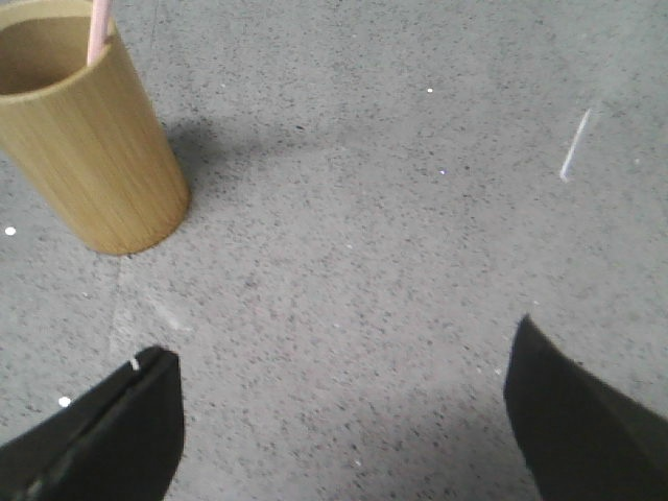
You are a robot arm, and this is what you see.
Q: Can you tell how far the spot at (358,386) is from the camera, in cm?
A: 28.1 centimeters.
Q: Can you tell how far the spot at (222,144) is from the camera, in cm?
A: 38.4 centimeters.
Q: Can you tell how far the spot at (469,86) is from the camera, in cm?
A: 40.1 centimeters.
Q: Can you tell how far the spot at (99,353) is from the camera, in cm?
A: 30.2 centimeters.
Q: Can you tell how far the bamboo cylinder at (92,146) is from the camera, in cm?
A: 26.1 centimeters.
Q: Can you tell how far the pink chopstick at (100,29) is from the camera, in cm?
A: 24.1 centimeters.
